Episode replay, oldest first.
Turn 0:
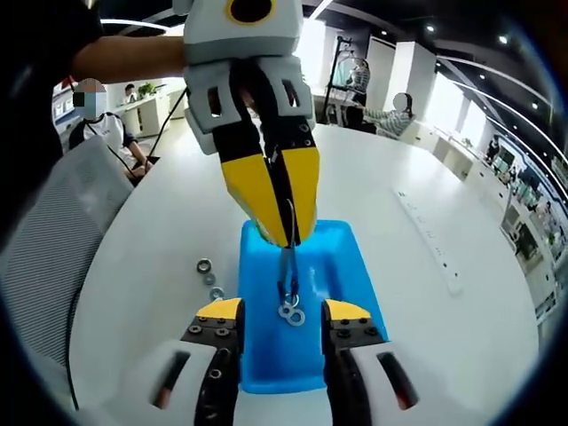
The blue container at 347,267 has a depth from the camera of twenty centimetres.
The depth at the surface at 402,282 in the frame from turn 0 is twenty-two centimetres.
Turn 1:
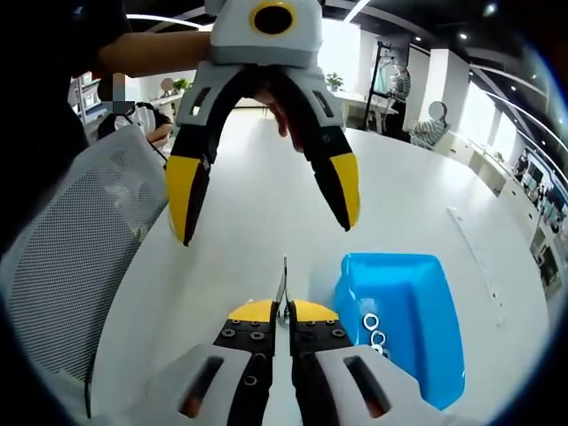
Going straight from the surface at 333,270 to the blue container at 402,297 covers ten centimetres.
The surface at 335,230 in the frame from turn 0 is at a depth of twenty-two centimetres.
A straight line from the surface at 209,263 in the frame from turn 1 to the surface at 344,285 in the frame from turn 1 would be fifteen centimetres long.
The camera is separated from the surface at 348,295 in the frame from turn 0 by eighteen centimetres.
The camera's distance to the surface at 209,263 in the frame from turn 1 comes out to twenty centimetres.
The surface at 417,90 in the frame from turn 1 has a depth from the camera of two hundred fifty centimetres.
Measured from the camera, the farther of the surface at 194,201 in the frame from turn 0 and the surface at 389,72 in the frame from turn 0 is the surface at 389,72 in the frame from turn 0.
